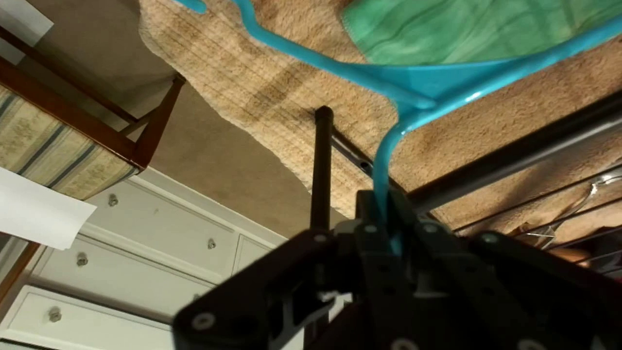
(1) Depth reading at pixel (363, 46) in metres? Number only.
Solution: 0.254
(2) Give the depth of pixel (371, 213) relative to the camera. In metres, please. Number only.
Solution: 0.143
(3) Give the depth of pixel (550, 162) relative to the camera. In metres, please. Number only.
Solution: 0.363
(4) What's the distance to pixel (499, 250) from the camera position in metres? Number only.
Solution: 0.114
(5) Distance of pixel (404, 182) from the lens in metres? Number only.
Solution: 0.390
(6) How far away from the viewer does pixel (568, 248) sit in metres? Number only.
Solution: 0.473
